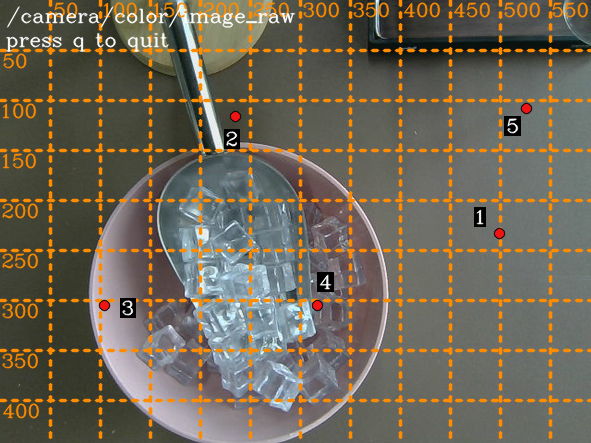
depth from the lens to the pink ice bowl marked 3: 0.295 meters.
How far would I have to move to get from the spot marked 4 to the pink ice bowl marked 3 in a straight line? 0.149 meters.
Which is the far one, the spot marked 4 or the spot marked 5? The spot marked 5.
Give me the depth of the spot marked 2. 0.385 meters.
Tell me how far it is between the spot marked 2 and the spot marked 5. 0.253 meters.
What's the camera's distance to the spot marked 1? 0.362 meters.
